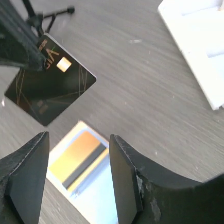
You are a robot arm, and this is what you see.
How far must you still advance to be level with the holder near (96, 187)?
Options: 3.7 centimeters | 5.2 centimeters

3.7 centimeters

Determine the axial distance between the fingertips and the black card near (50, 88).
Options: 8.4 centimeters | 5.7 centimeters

5.7 centimeters

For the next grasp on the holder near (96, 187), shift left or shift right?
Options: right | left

right

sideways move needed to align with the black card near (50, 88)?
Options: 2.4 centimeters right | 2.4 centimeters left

2.4 centimeters left

